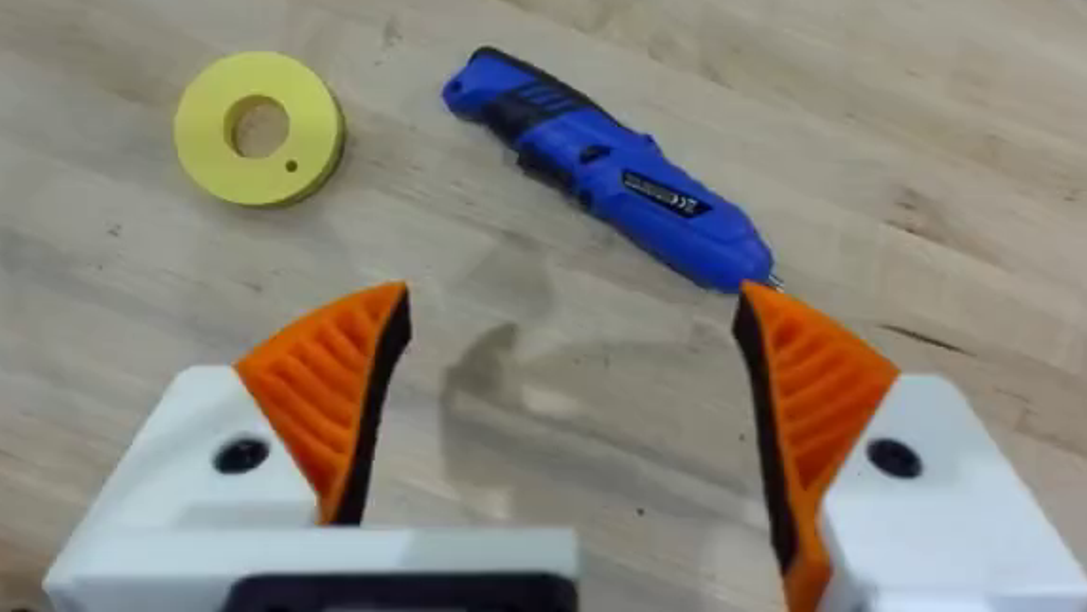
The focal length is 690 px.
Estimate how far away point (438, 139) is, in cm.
41.2
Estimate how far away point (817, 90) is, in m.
0.432
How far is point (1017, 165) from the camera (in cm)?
43.5
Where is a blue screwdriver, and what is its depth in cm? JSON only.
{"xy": [608, 165], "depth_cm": 37.4}
